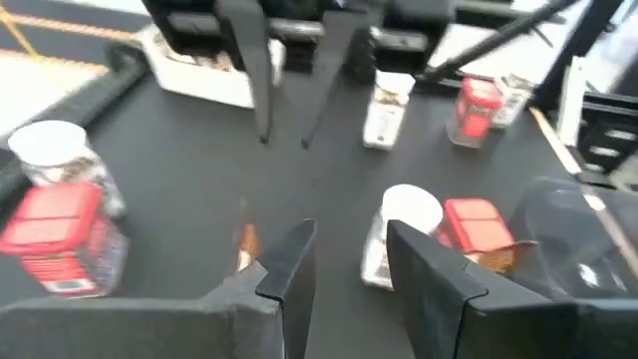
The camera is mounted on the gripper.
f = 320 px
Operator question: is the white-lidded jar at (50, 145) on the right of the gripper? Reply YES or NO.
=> NO
